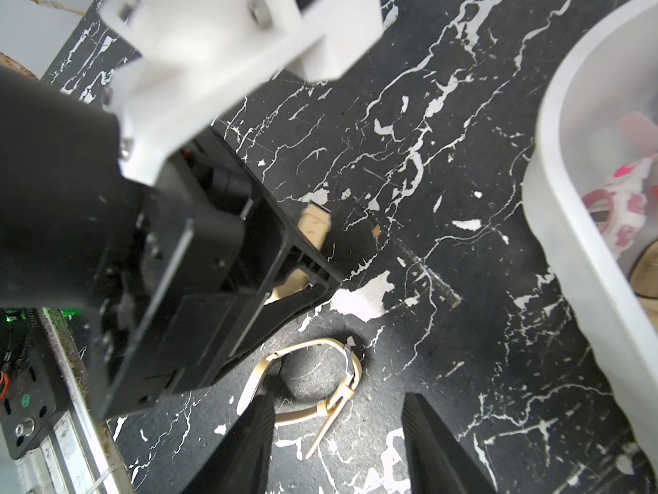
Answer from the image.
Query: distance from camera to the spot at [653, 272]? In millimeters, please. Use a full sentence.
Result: The distance from the camera to the spot at [653, 272] is 108 mm.
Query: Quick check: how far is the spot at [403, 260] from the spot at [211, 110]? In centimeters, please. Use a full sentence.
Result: The distance from the spot at [403, 260] to the spot at [211, 110] is 13.2 cm.
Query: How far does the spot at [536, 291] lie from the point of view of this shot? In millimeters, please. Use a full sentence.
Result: In camera coordinates, the spot at [536, 291] has a depth of 142 mm.
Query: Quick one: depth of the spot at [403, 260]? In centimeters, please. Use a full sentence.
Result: The depth of the spot at [403, 260] is 16.8 cm.
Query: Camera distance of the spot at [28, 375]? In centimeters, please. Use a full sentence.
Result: In camera coordinates, the spot at [28, 375] has a depth of 25.4 cm.
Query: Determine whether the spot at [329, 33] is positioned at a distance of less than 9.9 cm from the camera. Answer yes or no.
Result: yes
